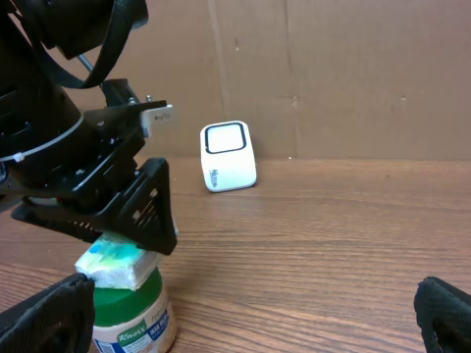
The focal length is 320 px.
Find the distance between the bottle and the camera. (in centimetres)
24.8 centimetres

Would the gripper have to move left or right to meet the bottle?
left

Up or down in my own frame, to aim at the bottle?
down

